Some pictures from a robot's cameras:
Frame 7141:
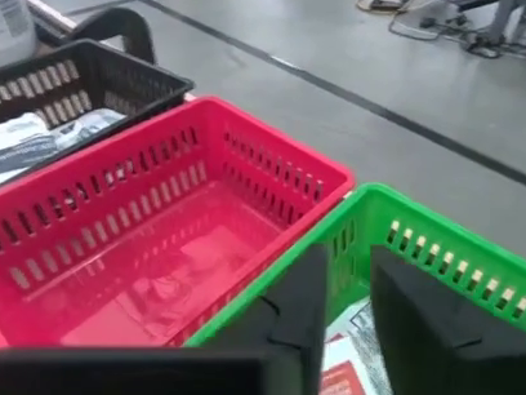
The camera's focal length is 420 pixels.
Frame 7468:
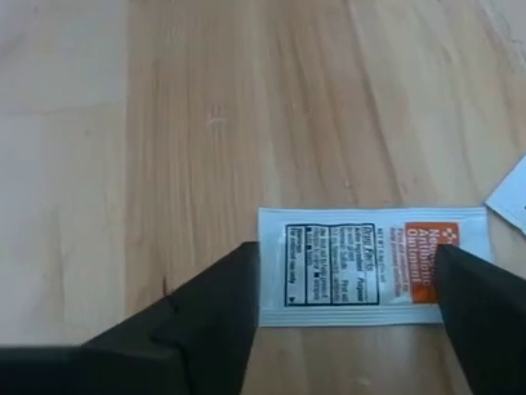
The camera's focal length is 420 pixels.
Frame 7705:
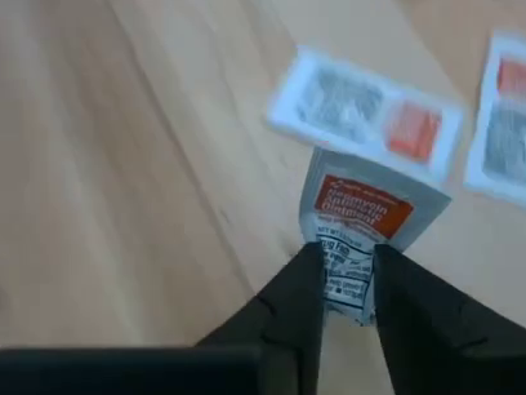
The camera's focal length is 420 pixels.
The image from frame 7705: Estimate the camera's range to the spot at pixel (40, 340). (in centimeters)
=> 12.7cm
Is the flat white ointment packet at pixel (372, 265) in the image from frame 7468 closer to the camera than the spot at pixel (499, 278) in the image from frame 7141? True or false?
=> true
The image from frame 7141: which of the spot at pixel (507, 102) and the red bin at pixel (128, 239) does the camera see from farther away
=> the spot at pixel (507, 102)
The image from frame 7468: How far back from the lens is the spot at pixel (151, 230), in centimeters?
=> 10.9cm
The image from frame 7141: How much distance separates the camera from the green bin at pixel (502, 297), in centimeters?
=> 16.7cm
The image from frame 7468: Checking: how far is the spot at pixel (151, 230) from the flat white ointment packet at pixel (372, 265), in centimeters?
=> 5.6cm
